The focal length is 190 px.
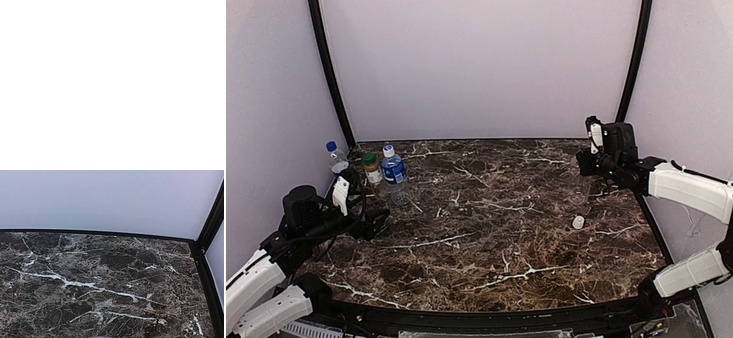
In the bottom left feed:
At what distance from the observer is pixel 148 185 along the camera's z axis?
405 mm

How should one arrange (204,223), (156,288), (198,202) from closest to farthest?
(156,288) < (198,202) < (204,223)

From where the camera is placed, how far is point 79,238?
0.441 metres

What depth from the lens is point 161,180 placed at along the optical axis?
15.50 inches

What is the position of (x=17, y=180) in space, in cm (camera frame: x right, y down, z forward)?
(-21.1, -17.2, 38.2)

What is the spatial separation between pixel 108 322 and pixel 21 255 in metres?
0.239

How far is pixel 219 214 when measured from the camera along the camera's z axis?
0.419 m

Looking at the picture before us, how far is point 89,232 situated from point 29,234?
149mm

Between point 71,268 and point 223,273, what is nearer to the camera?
point 71,268

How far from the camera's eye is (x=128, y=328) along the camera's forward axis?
29.9 centimetres

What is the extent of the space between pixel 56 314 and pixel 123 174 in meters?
0.310

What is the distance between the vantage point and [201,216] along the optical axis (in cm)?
45.8

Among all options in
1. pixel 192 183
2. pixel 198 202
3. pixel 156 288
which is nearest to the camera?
pixel 156 288

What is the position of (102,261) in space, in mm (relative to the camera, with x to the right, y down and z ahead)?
(-20, 15, 399)

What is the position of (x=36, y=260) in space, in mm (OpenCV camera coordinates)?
(-160, 13, 384)

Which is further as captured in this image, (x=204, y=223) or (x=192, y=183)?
(x=204, y=223)

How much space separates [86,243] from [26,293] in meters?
0.176

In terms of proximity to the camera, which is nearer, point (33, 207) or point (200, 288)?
point (200, 288)

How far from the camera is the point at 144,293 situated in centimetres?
35.0

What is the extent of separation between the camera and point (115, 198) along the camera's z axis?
16.85 inches

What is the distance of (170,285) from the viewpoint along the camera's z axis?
371mm

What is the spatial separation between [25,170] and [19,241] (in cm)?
16.8

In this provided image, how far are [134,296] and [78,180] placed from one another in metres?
0.269
